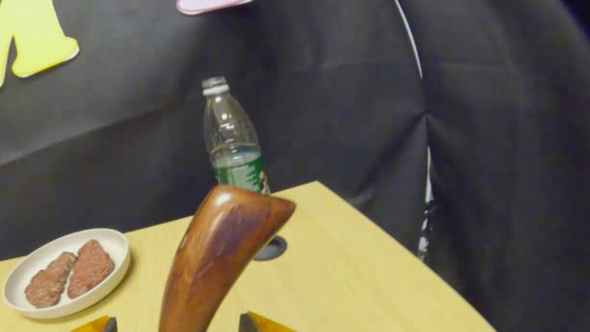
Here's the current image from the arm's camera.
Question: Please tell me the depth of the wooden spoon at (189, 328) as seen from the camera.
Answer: The wooden spoon at (189, 328) sits about 9 cm away.

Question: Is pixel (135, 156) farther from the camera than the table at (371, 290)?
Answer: yes

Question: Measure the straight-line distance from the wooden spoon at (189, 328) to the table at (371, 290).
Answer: 25 cm

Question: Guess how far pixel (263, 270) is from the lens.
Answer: Roughly 34 cm.

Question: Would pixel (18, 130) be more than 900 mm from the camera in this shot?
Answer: no

